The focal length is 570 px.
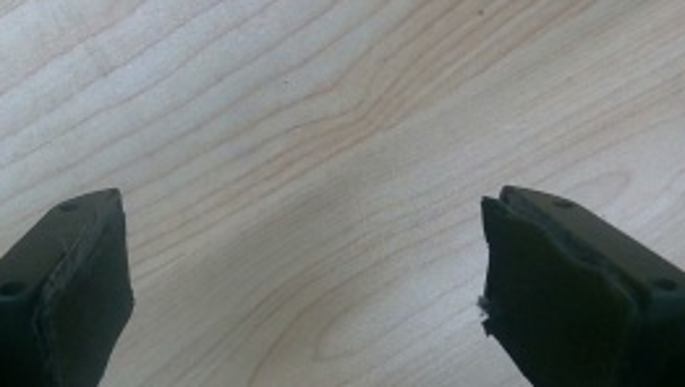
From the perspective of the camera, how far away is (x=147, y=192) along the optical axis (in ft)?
0.52

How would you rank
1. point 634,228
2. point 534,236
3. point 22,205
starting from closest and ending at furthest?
point 534,236 → point 22,205 → point 634,228

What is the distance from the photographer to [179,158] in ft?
0.53

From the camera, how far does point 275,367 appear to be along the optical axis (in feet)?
0.52

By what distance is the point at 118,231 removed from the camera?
10.0cm

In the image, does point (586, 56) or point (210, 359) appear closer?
point (210, 359)

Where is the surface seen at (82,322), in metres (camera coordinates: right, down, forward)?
(-0.039, 0.019, 0.080)

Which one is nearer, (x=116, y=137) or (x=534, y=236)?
(x=534, y=236)

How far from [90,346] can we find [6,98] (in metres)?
0.11

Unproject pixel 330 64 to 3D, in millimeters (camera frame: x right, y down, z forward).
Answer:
(-4, -37, 169)

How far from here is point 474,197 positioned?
0.559ft

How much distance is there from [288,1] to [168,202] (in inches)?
2.68

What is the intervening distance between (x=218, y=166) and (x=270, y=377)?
62 mm

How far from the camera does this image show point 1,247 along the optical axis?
5.94 inches

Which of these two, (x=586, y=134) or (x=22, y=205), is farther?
(x=586, y=134)

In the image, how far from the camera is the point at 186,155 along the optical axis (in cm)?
16.1

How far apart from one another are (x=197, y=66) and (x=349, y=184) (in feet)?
0.18

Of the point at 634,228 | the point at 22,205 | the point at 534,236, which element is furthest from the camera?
the point at 634,228

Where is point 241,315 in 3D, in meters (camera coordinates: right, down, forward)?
(-0.029, 0.035, 0.158)

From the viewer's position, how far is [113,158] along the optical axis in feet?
0.52

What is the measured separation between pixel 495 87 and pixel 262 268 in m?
0.09

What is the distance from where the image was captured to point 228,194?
161mm
